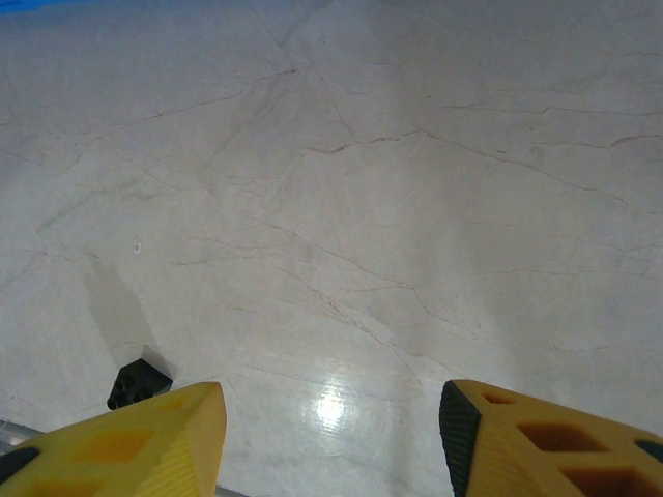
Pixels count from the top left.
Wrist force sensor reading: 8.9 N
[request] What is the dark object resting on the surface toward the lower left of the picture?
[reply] It is a small black block with holes in one side.
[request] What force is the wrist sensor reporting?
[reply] 8.9 N
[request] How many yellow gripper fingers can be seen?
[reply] There are two yellow gripper fingers.
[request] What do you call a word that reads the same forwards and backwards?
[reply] It is called a palindrome.
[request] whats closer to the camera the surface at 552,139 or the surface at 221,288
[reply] The surface at 552,139
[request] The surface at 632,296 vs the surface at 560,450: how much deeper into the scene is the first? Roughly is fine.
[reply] Roughly 5 inches
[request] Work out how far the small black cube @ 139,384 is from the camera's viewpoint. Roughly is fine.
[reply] Roughly 11 inches
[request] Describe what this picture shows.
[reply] A gripper's yellow fingers reach over a pale grey, marble-like surface with reddish veins, with a small black block at the lower left and a bright reflection near the bottom.
